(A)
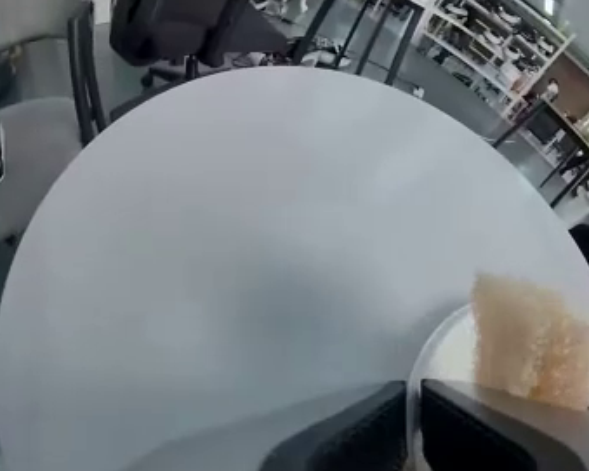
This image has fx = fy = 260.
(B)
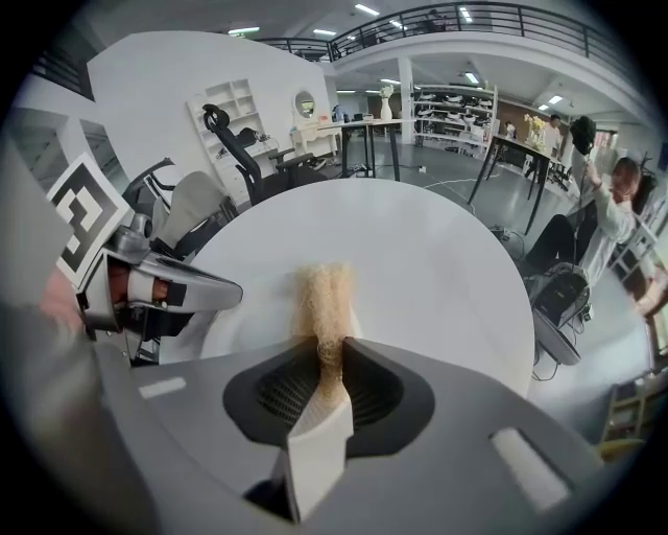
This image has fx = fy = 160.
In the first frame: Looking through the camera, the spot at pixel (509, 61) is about 2.33 m away.
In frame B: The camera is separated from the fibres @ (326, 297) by 0.11 m.
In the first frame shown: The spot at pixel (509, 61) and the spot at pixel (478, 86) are 0.61 m apart.
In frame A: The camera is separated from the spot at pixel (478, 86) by 2.91 m.
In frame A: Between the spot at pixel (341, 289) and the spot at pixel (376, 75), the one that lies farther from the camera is the spot at pixel (376, 75).
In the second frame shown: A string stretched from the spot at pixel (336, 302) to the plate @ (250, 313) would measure 0.10 m.
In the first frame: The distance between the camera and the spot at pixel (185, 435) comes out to 0.09 m.
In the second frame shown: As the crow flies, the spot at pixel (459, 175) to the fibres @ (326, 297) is 2.64 m.
